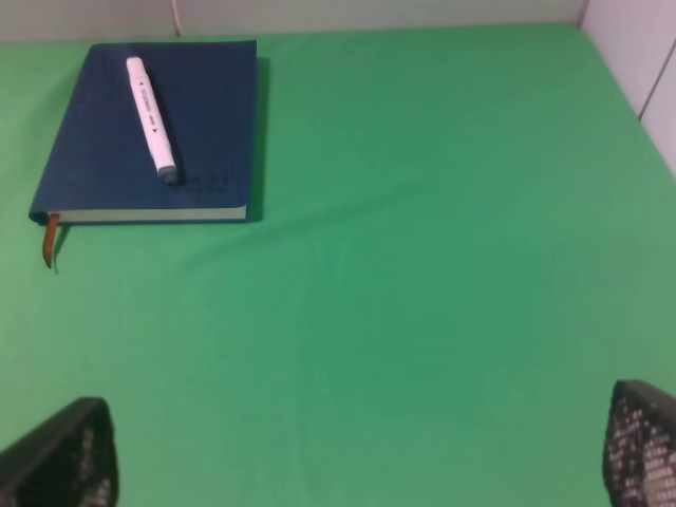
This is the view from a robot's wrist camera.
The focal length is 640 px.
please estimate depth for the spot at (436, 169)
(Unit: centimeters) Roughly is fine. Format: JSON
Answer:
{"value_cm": 53}
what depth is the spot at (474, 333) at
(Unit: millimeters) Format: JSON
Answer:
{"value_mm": 427}
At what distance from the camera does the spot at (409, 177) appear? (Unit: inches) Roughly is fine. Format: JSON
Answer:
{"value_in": 21}
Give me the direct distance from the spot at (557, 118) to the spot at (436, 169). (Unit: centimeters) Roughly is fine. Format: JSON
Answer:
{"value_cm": 13}
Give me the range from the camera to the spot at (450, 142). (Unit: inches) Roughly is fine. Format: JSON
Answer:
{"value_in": 22}
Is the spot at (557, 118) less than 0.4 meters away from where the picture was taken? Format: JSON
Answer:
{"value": false}
